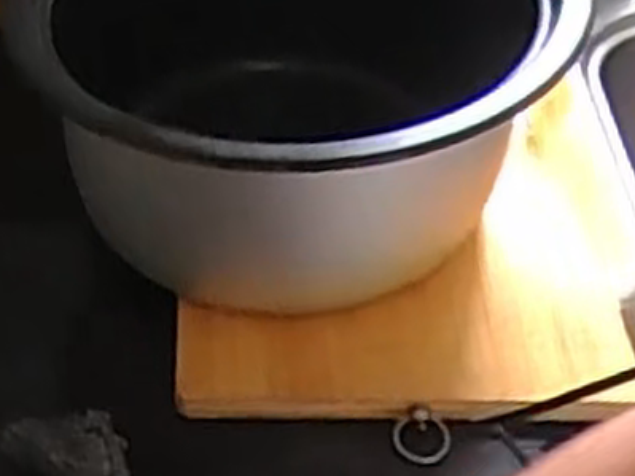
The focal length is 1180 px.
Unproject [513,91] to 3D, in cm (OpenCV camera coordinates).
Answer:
(9.9, -7.6, 66.4)

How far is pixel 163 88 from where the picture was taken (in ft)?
3.032

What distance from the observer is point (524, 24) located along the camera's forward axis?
0.967 m

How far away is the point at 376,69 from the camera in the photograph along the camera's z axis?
3.178 ft

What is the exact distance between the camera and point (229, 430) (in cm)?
70.5

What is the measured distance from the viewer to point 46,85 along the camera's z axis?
636 mm

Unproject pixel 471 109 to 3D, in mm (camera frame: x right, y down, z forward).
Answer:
(76, -66, 646)

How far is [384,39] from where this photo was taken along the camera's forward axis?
96.3cm

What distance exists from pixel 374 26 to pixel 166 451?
0.410 meters

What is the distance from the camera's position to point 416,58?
97.4 cm

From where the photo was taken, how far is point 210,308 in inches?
29.15

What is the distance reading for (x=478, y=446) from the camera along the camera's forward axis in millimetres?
703

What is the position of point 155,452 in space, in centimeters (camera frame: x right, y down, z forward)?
(-9.3, 12.4, 67.7)
